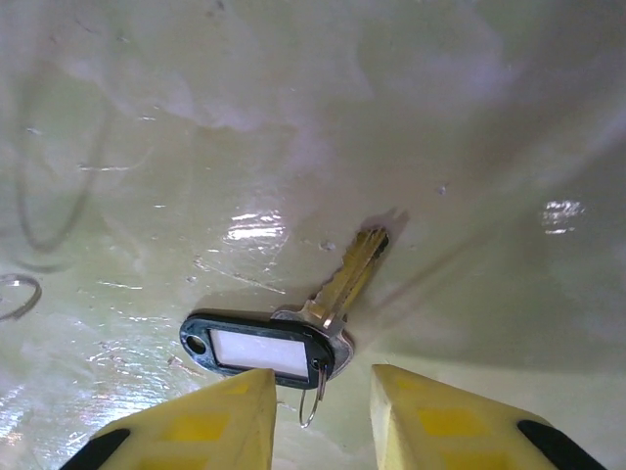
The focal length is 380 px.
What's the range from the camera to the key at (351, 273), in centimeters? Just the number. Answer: 9.2
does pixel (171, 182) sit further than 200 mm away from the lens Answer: no
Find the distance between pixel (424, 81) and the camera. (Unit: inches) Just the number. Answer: 2.8
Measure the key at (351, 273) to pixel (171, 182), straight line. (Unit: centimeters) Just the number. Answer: 5.0
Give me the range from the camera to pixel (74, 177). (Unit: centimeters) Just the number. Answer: 10.2
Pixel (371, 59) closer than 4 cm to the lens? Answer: no
